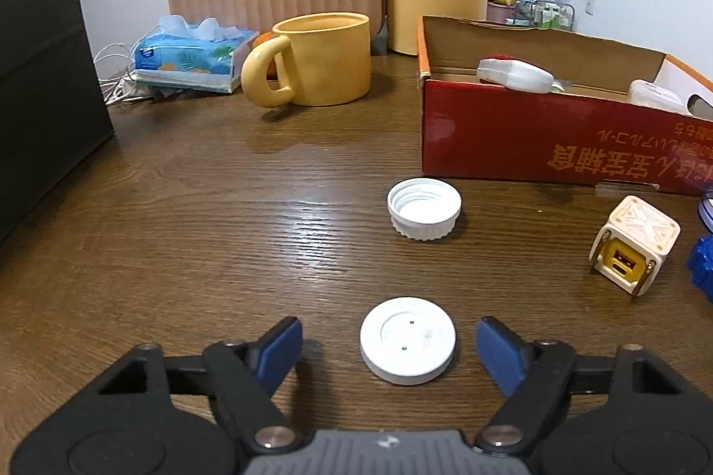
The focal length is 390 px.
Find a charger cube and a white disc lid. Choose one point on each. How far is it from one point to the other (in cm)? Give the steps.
Charger cube: at (630, 248), depth ≈ 17.4 cm
White disc lid: at (407, 337), depth ≈ 15.9 cm
Gap in the image plane ≈ 12.2 cm
Depth gap = 17.4 − 15.9 = 1.5 cm
Straight-line distance = √(gap in the image plane² + depth gap²) = √(12.2² + 1.5²) = 12.3 cm
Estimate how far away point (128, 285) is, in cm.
18.8
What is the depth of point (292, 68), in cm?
33.4
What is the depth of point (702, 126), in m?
0.208
